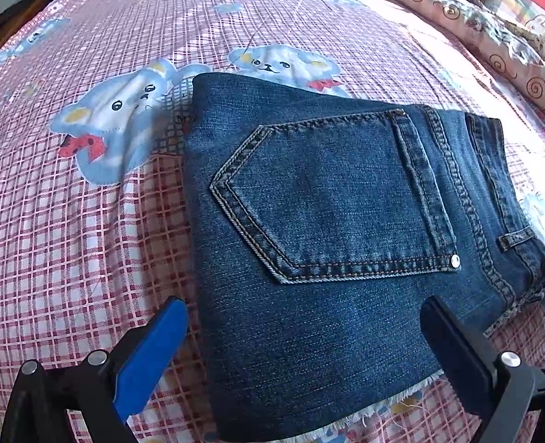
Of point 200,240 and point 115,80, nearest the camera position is point 200,240.
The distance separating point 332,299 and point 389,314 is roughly 3.3 cm.
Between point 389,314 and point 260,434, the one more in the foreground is point 260,434.
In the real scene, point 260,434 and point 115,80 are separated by 31.6 cm, point to point.
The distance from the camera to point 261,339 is 11.7 cm.
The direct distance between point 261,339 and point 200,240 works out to 5.5 cm.
